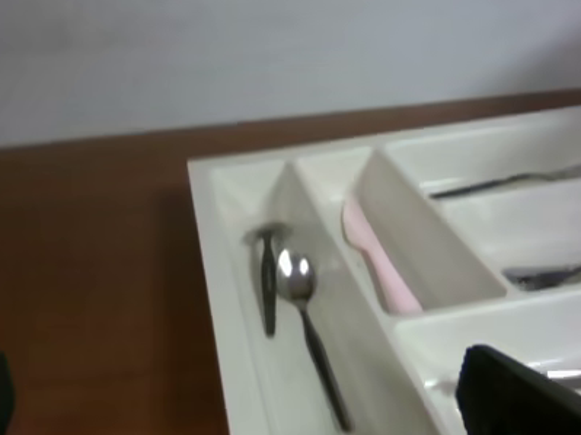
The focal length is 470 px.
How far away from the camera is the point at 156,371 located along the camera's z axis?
0.297 metres

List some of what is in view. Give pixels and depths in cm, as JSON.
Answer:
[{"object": "small spoons", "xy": [297, 300], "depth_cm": 34.3}, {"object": "knife", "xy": [376, 258], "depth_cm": 38.0}]

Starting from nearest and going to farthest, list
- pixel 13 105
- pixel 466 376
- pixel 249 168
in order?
1. pixel 466 376
2. pixel 249 168
3. pixel 13 105

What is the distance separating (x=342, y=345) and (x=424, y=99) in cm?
44.4

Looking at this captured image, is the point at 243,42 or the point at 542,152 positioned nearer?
the point at 542,152

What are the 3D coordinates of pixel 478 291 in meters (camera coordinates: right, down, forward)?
(0.117, 0.047, 0.313)

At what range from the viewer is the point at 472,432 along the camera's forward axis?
0.096 meters

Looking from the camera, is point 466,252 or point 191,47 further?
point 191,47

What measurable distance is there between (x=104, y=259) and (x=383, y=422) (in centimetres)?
25.5

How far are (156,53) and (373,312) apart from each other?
1.419 feet

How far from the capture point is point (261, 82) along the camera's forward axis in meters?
0.599

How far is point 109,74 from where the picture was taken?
55.9cm

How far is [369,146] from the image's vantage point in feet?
1.449

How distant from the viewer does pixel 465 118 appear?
23.98 inches

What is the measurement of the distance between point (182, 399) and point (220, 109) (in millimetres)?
412

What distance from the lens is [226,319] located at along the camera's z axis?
0.871 feet

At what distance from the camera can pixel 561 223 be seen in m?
0.400

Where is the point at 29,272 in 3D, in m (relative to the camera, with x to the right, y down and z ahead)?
(-0.218, 0.047, 0.375)
